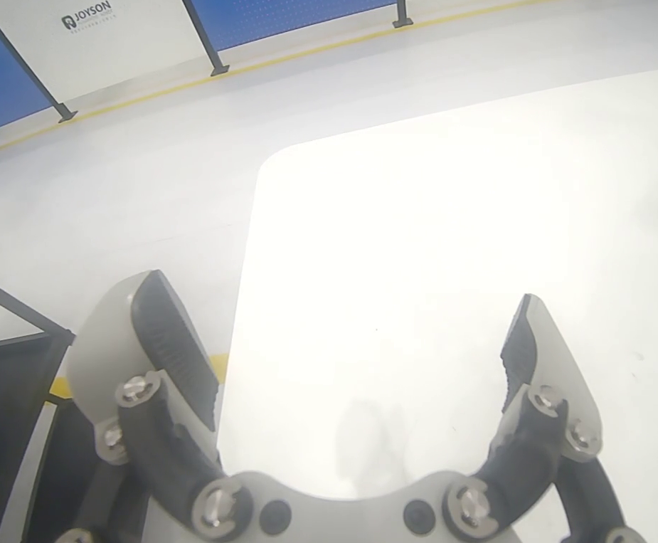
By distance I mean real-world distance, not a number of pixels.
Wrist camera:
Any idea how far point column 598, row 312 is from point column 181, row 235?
167.0 cm.
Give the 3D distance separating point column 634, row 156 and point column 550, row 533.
35.2 cm.
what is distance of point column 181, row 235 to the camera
163.5 cm.
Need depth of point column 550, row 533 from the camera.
16.7 cm.
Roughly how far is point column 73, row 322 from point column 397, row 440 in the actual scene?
168.6 cm.
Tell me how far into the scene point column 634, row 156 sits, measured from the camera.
31.1 cm.
